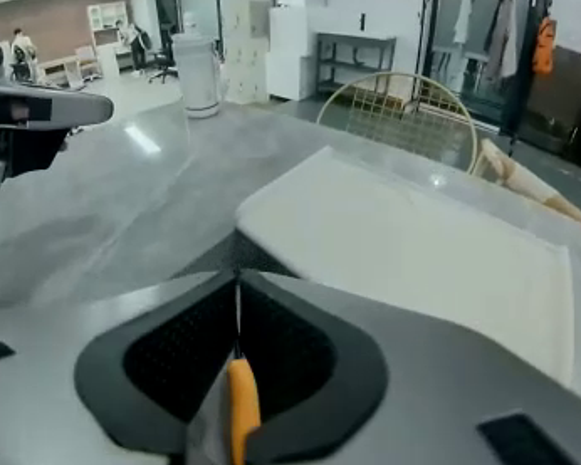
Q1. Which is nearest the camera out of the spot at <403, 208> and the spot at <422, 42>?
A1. the spot at <403, 208>

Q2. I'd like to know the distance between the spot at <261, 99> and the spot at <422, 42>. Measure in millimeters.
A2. 1967 millimeters

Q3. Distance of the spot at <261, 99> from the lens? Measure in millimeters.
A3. 2895 millimeters

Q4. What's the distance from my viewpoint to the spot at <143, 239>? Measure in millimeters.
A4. 264 millimeters

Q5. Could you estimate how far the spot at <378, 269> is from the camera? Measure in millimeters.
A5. 162 millimeters

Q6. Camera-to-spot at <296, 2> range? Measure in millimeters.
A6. 1853 millimeters

